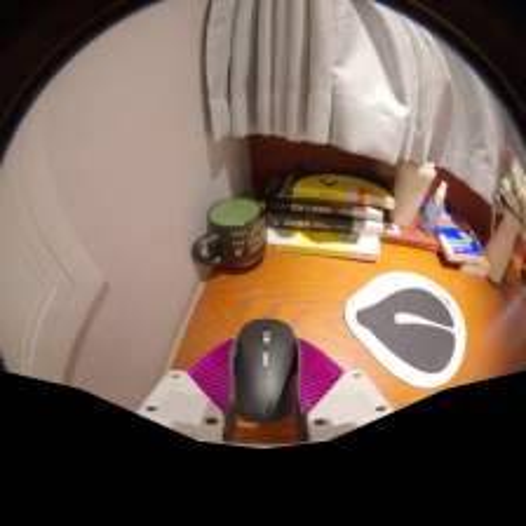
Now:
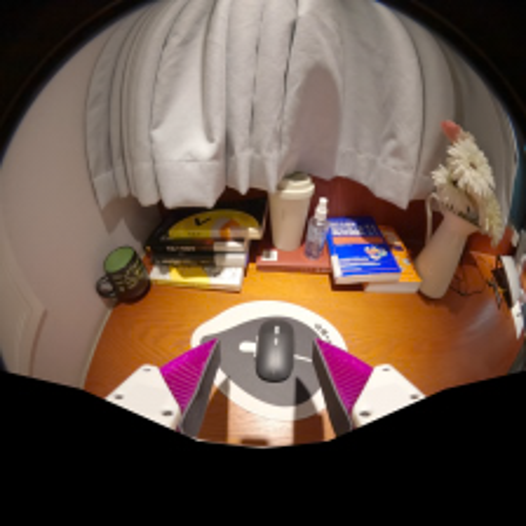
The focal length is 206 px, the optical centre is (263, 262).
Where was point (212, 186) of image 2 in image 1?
[400, 145]
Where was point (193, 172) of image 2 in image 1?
[387, 124]
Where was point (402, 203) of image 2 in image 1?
[489, 199]
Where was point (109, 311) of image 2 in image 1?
[201, 284]
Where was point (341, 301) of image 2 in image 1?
[450, 277]
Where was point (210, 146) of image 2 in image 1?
[403, 108]
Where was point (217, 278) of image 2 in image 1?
[355, 245]
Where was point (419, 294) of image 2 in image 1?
[487, 278]
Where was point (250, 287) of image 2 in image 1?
[383, 258]
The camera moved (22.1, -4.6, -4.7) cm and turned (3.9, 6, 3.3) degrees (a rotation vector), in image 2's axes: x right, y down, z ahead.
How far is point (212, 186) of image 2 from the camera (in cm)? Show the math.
Match in image 1: (400, 145)
Lens distortion: too large to triangulate
Depth ≈ 26.4 cm
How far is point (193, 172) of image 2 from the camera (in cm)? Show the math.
Match in image 1: (387, 124)
Lens distortion: too large to triangulate
Depth ≈ 24.9 cm
